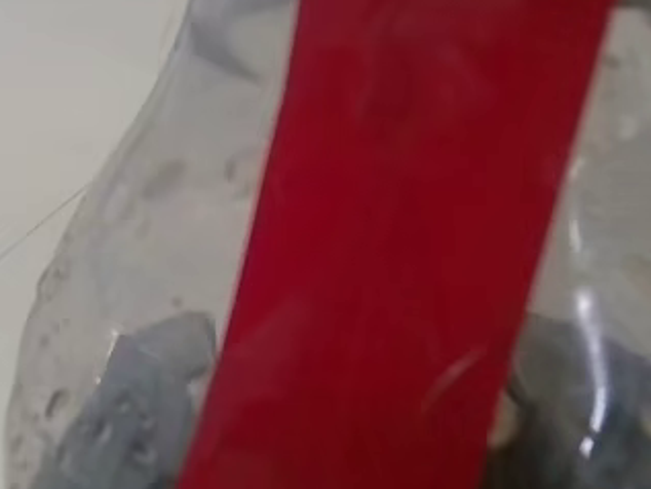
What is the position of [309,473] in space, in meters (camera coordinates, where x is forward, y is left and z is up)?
(0.066, 0.001, -0.019)

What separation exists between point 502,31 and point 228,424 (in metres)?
0.06

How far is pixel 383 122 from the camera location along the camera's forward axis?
3.91 inches

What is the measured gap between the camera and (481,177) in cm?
9.6

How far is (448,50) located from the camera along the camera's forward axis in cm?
9.9

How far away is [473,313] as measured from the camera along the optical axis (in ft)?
0.29

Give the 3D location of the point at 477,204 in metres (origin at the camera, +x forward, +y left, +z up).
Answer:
(0.095, -0.017, 0.005)

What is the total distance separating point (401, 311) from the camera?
0.09 meters

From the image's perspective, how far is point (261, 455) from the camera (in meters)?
0.07

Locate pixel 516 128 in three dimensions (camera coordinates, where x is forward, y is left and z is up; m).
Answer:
(0.098, -0.023, 0.014)

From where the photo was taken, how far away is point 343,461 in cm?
6.8

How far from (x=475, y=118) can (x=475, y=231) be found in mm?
14

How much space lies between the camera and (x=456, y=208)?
3.72 inches

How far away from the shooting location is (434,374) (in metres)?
0.08

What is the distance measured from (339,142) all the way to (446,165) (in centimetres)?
1.5

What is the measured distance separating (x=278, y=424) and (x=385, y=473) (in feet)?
0.04
